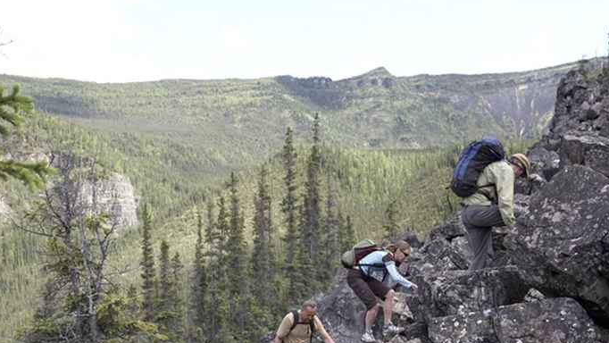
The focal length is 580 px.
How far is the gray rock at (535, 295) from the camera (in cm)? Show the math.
Edge pixels: (523, 298), (544, 295)
Real span: about 37.2 cm
Span in the image = sqrt((544 - 523)^2 + (298 - 295)^2) = 21 px
Depth = focal length * real span / span in the image = 580 * 37.2 / 21 = 1027.4 cm
